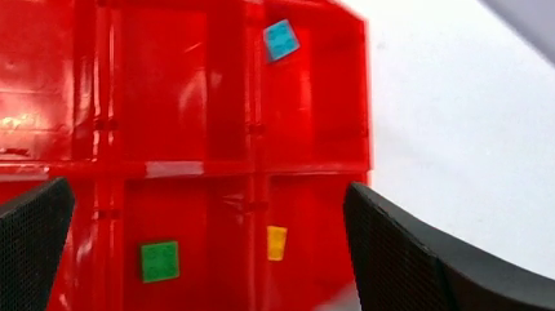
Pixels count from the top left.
The teal brick sideways from the fingers: how far?
A) left: 5.6 cm B) right: 5.6 cm

B) right: 5.6 cm

Along the approach direction, how far must the gripper still advance to reach the teal brick?
A) 29.8 cm B) 16.1 cm

A) 29.8 cm

